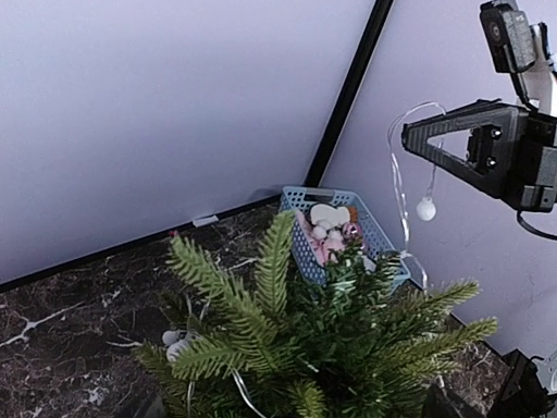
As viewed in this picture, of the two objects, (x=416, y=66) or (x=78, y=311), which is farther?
(x=416, y=66)

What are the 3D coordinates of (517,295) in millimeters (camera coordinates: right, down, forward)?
(555, 199, 729)

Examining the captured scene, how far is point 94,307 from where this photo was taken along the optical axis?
556mm

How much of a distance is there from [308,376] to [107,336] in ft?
1.477

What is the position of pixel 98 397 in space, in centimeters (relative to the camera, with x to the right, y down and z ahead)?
(-25.6, 26.5, 44.0)

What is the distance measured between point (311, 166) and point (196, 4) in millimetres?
618

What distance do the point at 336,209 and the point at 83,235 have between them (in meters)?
0.577

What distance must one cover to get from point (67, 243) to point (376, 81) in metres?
0.783

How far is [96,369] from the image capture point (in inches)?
18.59

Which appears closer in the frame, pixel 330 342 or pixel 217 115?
pixel 330 342

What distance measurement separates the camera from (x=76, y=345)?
49.1 cm

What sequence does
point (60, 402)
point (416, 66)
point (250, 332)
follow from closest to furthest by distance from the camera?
point (250, 332)
point (60, 402)
point (416, 66)

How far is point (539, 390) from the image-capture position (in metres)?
0.486

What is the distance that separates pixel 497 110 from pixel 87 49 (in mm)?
493

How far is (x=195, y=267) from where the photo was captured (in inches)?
5.45

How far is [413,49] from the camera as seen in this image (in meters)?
0.782

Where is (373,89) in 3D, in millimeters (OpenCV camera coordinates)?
(238, -301, 889)

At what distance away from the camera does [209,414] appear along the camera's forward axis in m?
0.232

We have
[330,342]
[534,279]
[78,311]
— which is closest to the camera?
[330,342]

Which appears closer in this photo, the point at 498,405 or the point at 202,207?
the point at 498,405

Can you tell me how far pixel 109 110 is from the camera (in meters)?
0.526

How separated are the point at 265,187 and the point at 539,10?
2.544 ft

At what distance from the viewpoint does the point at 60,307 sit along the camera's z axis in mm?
531
